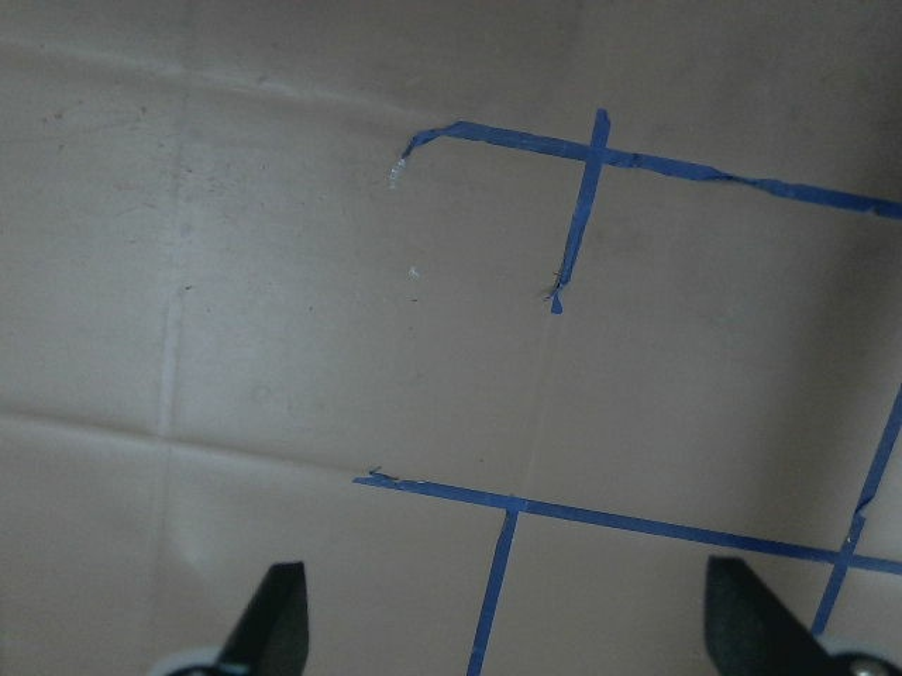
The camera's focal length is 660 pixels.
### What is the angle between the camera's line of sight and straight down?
Approx. 14 degrees.

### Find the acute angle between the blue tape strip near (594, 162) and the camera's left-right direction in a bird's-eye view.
Approx. 78 degrees.

